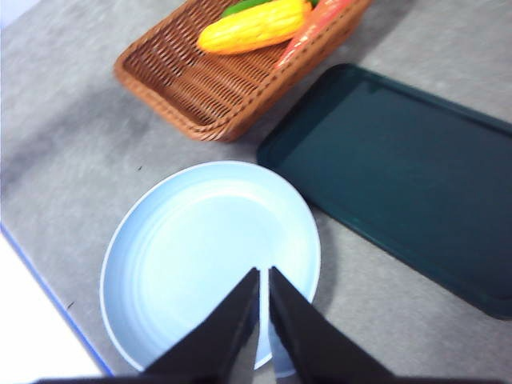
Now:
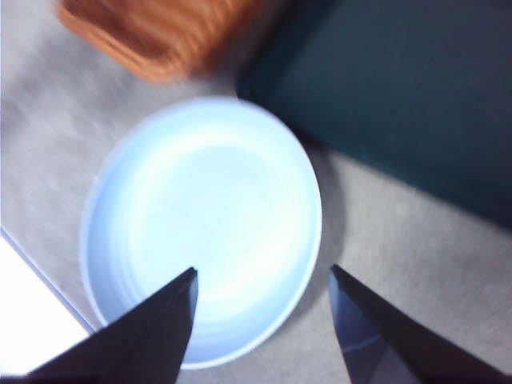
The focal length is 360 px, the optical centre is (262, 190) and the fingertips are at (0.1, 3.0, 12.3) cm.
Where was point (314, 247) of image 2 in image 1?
[310, 291]
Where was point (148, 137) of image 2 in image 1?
[178, 183]
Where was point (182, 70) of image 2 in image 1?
[221, 135]
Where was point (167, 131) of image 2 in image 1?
[195, 181]
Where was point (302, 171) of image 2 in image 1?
[306, 227]
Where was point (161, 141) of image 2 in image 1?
[188, 188]
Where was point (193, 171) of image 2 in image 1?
[212, 216]
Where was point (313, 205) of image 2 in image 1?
[313, 254]
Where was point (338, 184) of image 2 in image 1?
[332, 244]
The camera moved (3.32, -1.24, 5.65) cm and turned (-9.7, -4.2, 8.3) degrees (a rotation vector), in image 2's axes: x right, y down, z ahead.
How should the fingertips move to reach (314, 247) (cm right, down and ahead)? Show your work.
Match in image 1: (310, 291)
Lens distortion: small
Corrected for the turn = (310, 291) rotated by (9.7, 4.2, -8.3) degrees = (345, 219)
Shift in x = 345 - 314 = 31 px
Pixels from centre = 345 - 262 = 83 px
Depth = (focal length * move right - pixels from centre * move ahead) / shift = (360 * 3.32 - 83 * 5.65) / 31 = (1195.2 - 468.95) / 31 = 726.25 / 31 = 23.4 cm
Right of the camera = (x - centre x) * depth / focal length = (314 - 262) * 23.4 / 360 = 3.4 cm
Down from the camera = (y - centre y) * depth / focal length = (247 - 190) * 23.4 / 360 = 3.7 cm
From the fingertips = (right, down, depth) - fingertips = (3.4, 3.7, 23.4) - (0.1, 3.0, 12.3) = (3.3, 0.7, 11.1) cm
Between the fingers? no
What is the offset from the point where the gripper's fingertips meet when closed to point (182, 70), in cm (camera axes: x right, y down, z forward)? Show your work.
Match in image 1: (221, 135)
Lens distortion: small
Corrected for the turn = (221, 135) rotated by (9.7, 4.2, -8.3) degrees = (234, 76)
Shift in x = 234 - 182 = 52 px
Pixels from centre = 234 - 262 = -28 px
Depth = (focal length * move right - pixels from centre * move ahead) / shift = (360 * 3.32 - (-28) * 5.65) / 52 = (1195.2 - (-158.2)) / 52 = 1353.4 / 52 = 26.0 cm
Right of the camera = (x - centre x) * depth / focal length = (182 - 262) * 26.0 / 360 = -5.8 cm
Down from the camera = (y - centre y) * depth / focal length = (70 - 190) * 26.0 / 360 = -8.7 cm
From the fingertips = (right, down, depth) - fingertips = (-5.8, -8.7, 26.0) - (0.1, 3.0, 12.3) = (-5.9, -11.7, 13.7) cm
Between the fingers? no
